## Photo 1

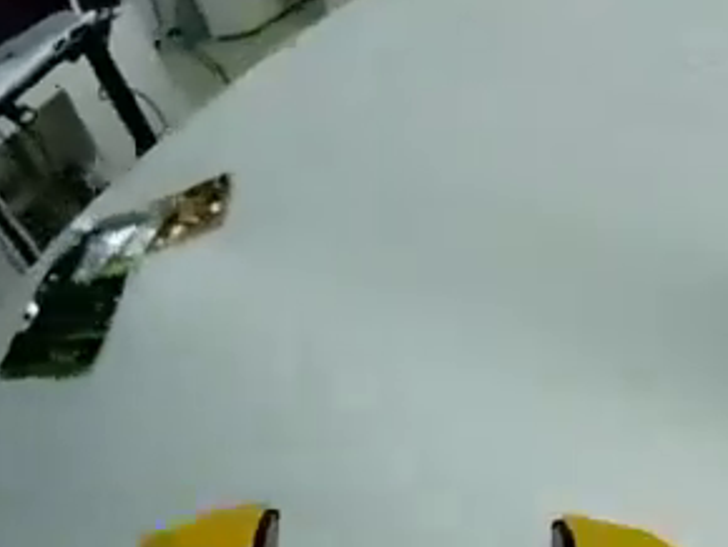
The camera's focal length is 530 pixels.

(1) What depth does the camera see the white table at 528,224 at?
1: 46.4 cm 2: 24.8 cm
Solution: 2
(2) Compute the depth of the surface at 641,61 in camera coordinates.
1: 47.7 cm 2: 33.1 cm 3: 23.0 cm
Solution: 2
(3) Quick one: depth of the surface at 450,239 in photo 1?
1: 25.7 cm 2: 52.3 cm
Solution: 1
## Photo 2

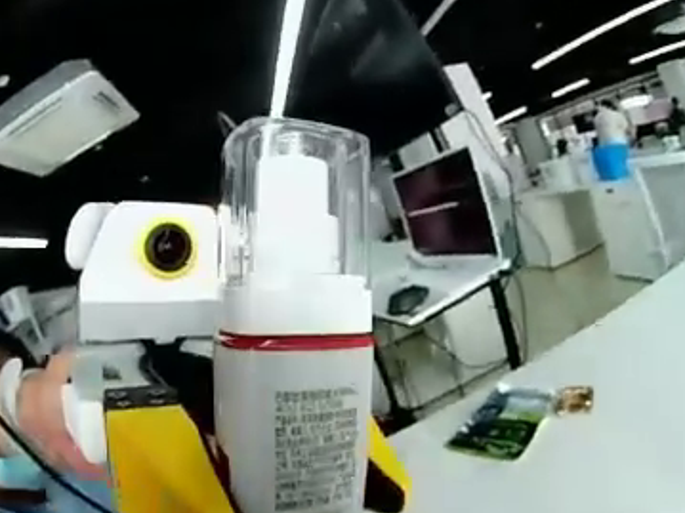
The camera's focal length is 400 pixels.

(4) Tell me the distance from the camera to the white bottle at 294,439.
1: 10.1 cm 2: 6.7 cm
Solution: 2
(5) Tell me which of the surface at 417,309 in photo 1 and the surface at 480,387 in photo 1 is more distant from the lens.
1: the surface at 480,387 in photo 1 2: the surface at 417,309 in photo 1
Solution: 2
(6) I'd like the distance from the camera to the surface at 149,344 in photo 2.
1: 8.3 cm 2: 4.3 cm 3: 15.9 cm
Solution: 3
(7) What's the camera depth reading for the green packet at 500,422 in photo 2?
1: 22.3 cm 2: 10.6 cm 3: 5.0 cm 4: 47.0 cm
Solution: 4
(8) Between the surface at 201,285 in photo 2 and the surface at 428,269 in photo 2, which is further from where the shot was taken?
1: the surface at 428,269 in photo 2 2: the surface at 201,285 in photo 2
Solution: 1
